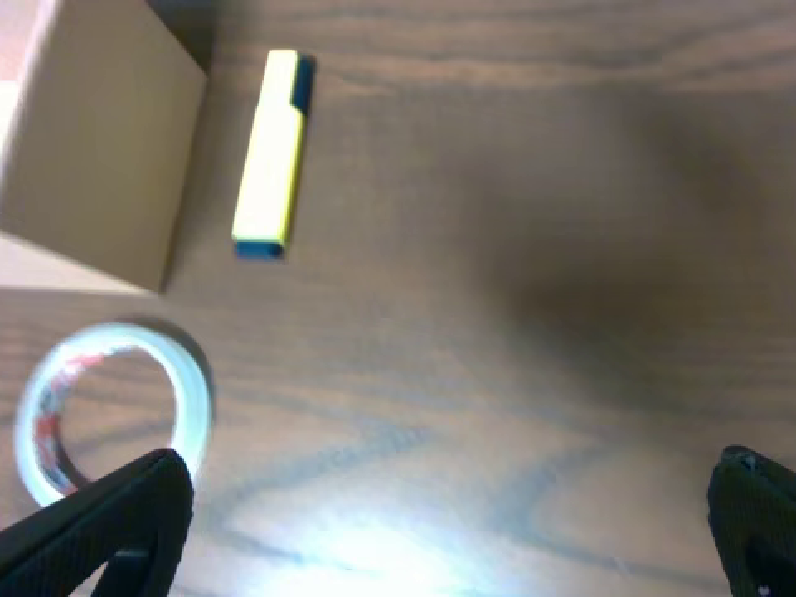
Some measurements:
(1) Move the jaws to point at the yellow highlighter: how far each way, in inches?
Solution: left: 3.5, then up: 1.0
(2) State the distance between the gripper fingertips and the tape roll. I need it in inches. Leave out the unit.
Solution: 10.1
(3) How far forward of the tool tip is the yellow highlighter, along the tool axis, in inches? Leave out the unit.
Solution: 8.2
